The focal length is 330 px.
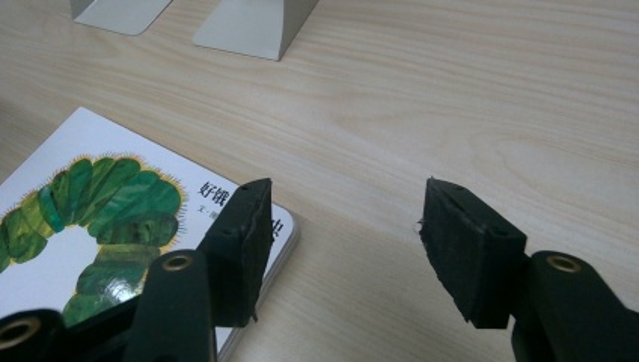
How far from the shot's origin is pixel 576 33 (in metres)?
0.196

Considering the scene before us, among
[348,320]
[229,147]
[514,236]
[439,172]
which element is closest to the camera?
[514,236]

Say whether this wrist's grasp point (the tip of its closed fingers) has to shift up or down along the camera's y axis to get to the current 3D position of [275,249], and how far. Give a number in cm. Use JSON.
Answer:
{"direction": "down", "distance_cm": 2.5}

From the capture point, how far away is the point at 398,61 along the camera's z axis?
0.691ft

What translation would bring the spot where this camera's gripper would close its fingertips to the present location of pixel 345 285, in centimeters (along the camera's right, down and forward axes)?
(0.4, 4.2, 4.0)

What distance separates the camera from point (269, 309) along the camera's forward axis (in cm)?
15.4

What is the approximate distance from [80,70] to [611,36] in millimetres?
373

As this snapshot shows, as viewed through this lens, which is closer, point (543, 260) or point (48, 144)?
point (543, 260)

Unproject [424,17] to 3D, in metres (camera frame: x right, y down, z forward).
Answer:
(0.073, -0.113, 0.225)

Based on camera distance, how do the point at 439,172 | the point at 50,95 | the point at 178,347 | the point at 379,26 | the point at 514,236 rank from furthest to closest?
1. the point at 50,95
2. the point at 379,26
3. the point at 439,172
4. the point at 514,236
5. the point at 178,347

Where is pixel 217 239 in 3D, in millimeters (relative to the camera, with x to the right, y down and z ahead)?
(-21, 12, 68)

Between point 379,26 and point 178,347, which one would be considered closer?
point 178,347

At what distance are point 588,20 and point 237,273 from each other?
9.98 inches

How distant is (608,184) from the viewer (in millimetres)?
153

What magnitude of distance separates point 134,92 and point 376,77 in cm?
17.5

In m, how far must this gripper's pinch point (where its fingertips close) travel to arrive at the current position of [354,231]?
0.056

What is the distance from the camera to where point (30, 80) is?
0.884ft

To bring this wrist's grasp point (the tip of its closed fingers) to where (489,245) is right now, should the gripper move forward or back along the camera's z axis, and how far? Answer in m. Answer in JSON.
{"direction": "back", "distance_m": 0.045}

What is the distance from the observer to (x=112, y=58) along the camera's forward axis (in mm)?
265

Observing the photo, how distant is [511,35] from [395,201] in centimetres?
13.6

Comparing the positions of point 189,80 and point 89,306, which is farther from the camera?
point 189,80

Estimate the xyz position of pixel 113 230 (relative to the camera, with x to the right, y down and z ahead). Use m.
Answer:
(-0.106, 0.025, 0.168)

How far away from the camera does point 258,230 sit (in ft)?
0.269

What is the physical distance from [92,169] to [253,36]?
0.142 meters

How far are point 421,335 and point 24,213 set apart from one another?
0.718 ft

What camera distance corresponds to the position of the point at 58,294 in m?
0.157

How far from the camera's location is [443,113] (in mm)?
187
